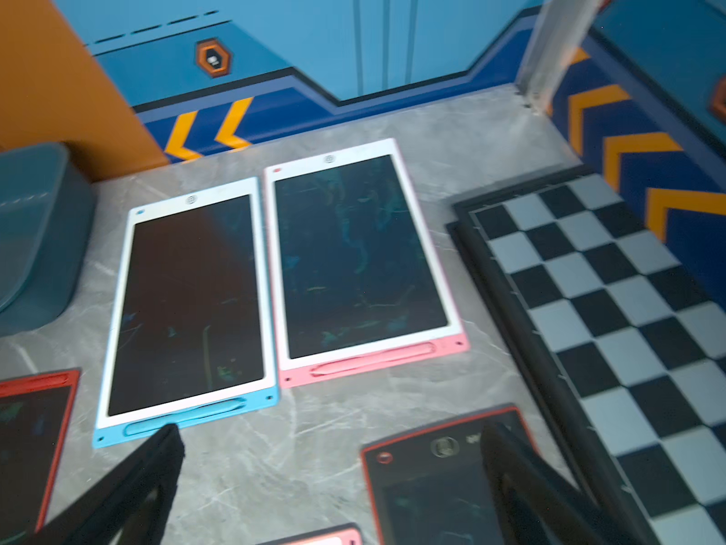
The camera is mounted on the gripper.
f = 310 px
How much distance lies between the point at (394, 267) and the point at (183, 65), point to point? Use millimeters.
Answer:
approx. 361 mm
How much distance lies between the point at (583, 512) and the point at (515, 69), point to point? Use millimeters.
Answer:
approx. 580 mm
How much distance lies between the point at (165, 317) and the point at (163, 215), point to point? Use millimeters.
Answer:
approx. 148 mm
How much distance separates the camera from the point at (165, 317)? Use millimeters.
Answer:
approx. 336 mm
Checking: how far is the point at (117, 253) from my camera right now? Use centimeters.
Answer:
approx. 37.9 cm
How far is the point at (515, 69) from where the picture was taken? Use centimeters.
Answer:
approx. 49.6 cm
